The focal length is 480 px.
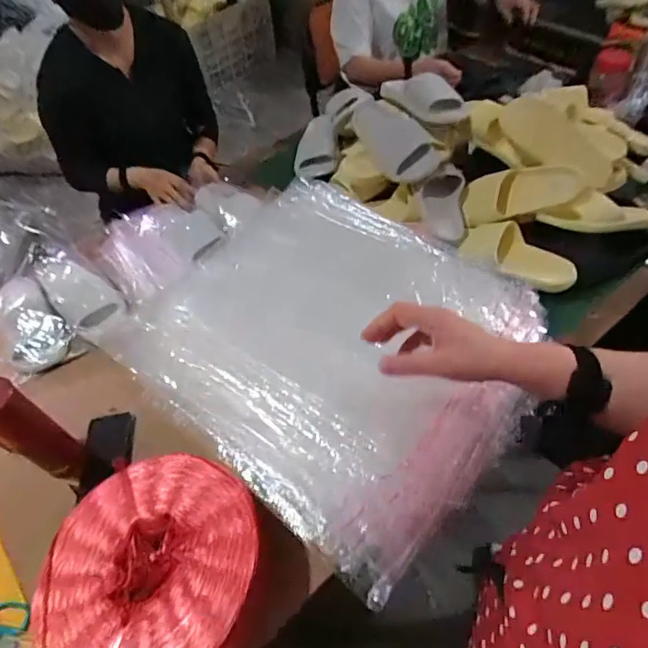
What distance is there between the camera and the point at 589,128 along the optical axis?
1.215 meters

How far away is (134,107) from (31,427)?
0.991 m

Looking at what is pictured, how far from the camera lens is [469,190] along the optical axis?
114.7 centimetres

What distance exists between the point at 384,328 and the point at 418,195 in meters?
0.717

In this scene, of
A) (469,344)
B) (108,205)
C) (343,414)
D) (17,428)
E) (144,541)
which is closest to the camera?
(469,344)

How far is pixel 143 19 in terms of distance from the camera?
117.0cm

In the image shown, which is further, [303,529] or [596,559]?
[303,529]

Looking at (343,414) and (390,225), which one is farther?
(390,225)

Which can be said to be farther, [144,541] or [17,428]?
[17,428]

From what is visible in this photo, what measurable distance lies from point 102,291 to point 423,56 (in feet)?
5.633

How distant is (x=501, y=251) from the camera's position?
3.236 feet

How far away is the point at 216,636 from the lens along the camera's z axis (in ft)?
1.886

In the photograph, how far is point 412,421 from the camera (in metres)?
0.509

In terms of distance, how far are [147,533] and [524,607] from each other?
18.20 inches

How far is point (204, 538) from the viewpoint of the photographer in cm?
63.0

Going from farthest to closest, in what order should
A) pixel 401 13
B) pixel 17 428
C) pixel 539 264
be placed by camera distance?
pixel 401 13 > pixel 539 264 > pixel 17 428

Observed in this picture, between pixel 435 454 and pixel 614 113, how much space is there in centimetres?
128.8

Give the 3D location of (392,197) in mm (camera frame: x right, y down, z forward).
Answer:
(172, -318, 1210)

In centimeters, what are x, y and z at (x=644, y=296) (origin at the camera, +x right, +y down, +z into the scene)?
(68.4, -6.0, 101.8)

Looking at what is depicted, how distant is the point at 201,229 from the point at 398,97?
606mm

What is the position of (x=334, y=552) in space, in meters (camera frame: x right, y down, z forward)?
(0.010, 0.228, 0.476)

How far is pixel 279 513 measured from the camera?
1.658 feet

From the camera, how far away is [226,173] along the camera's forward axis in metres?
1.558
